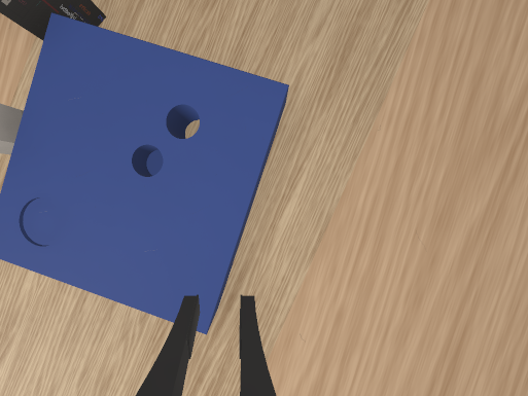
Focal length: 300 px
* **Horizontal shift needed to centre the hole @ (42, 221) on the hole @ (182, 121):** 14.2 cm
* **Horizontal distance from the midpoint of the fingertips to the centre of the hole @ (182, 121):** 10.7 cm
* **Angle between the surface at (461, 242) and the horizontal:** 0°
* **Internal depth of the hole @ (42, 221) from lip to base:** 0.4 cm
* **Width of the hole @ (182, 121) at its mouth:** 2.7 cm
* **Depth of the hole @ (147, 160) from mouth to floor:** 2.9 cm
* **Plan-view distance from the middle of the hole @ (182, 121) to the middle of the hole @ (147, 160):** 4.2 cm
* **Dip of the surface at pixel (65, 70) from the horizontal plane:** 0°
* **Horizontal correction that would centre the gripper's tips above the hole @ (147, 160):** 10.1 cm
